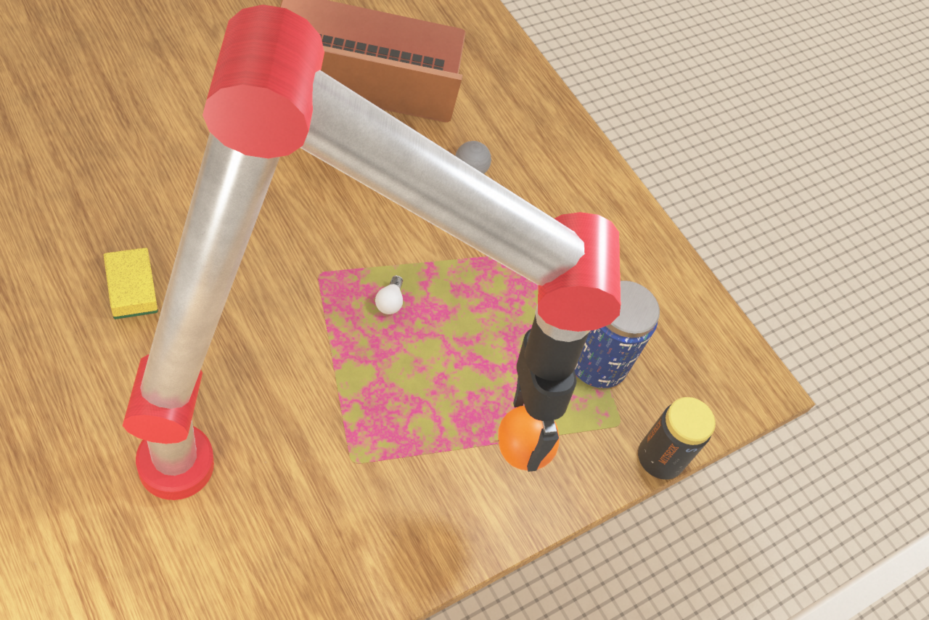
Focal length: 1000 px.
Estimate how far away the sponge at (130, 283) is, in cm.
140.3
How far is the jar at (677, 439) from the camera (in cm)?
125.5
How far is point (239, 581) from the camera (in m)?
1.192
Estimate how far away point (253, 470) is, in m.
1.268
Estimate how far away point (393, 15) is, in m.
1.729
